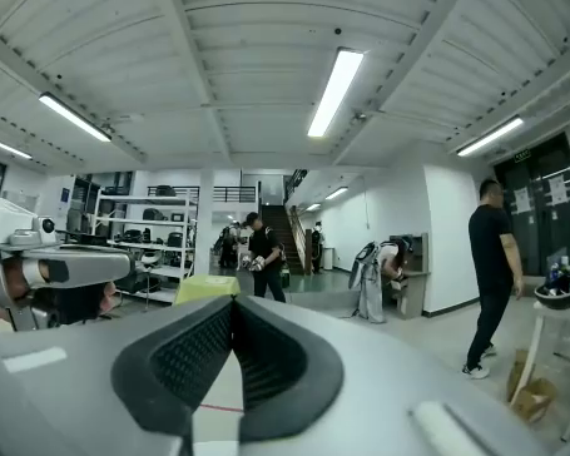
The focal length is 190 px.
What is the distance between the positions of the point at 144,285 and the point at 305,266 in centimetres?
398.0

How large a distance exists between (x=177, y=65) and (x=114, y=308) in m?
3.48

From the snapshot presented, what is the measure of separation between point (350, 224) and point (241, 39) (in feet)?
16.54

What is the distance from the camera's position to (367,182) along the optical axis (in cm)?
461.0

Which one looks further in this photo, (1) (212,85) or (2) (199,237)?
(2) (199,237)

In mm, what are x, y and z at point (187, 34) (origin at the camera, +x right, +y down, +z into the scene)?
(-697, -1577, 938)

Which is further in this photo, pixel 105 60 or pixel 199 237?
pixel 199 237

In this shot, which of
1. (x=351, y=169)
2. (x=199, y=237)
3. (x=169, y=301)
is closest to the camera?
(x=169, y=301)

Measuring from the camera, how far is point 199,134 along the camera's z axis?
8.942 ft

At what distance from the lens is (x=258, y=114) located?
240.1cm

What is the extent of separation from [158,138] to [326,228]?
5.57 metres

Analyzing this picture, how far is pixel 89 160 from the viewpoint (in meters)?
2.84

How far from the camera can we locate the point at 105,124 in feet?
6.04

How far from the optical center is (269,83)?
183.4 cm

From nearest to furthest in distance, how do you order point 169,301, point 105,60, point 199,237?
point 105,60
point 169,301
point 199,237

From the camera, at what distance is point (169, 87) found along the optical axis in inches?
62.76

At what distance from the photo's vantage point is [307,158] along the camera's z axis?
145.78 inches

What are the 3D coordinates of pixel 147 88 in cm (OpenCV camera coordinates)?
(-157.5, -168.4, 151.2)

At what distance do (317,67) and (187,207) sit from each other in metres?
2.73

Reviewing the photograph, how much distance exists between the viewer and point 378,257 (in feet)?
9.68

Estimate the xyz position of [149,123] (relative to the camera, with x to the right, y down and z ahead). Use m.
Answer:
(-2.031, -1.618, 2.167)

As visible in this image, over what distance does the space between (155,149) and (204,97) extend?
2.14m

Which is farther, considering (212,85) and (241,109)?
(241,109)
